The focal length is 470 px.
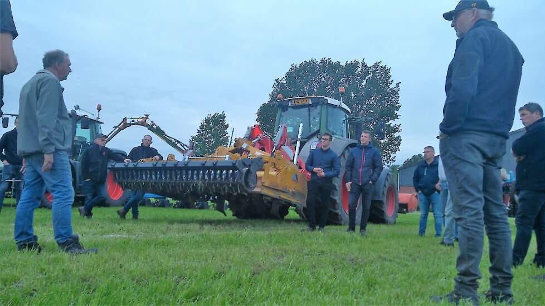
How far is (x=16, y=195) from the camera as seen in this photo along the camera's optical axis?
9.77m

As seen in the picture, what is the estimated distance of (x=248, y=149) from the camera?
819 cm

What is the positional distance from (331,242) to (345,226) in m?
3.02

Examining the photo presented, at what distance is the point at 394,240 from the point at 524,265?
5.92 feet

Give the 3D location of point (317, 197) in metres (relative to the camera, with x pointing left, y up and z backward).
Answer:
(-0.81, -0.80, -8.28)

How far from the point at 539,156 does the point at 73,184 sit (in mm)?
10405

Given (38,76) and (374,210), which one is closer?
(38,76)

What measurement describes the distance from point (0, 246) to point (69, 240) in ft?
2.48

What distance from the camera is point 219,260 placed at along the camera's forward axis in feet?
13.2

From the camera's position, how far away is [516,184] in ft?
16.7

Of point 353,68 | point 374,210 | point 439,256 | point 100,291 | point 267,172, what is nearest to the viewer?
point 100,291

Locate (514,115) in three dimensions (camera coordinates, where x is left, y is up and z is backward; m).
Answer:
(-1.74, 0.27, -3.36)

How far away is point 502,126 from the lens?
3.27 meters

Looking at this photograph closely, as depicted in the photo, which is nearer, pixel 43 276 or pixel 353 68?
pixel 43 276

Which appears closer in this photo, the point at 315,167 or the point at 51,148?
the point at 51,148

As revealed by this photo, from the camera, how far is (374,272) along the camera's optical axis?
13.0 ft

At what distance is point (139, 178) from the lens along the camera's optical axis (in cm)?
833

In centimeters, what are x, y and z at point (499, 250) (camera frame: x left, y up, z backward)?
(-156, -67, -320)

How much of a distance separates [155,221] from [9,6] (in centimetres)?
664

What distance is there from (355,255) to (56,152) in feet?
9.95

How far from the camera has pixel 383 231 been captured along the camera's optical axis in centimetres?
805

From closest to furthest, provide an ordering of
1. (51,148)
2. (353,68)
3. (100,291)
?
(100,291) < (51,148) < (353,68)

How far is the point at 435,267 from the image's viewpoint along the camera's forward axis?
4.39m
